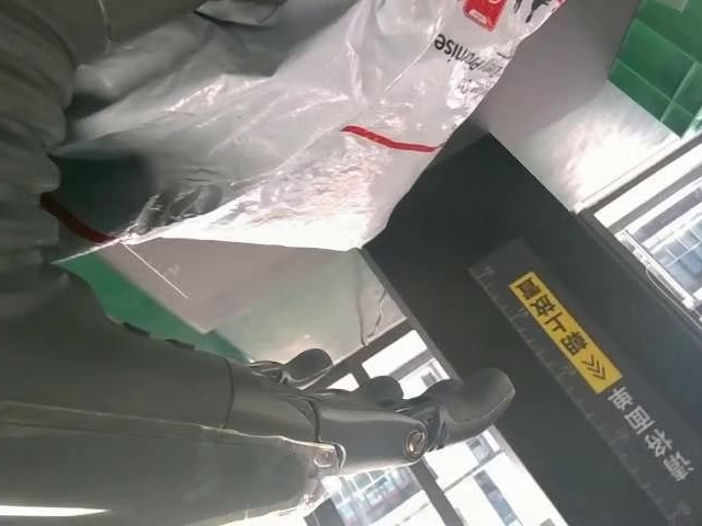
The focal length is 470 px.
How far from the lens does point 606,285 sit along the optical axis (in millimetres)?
323

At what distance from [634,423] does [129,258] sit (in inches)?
12.81

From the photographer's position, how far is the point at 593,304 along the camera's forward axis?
12.50 inches

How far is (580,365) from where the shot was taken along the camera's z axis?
30.2 cm

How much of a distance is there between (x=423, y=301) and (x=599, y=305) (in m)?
0.122

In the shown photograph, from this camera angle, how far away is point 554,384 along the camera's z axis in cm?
30.0

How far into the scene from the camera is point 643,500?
0.870 ft

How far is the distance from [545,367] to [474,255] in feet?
0.307

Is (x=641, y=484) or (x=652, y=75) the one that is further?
(x=652, y=75)

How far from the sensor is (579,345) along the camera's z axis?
1.008ft

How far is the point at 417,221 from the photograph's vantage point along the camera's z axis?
36.5 cm

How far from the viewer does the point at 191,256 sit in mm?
315

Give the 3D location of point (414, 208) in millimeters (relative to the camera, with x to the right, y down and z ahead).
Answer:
(50, -43, 370)

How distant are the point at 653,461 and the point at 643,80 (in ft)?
1.125

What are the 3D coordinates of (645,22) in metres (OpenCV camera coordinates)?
(0.254, -0.208, 0.390)

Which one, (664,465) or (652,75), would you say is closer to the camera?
(664,465)
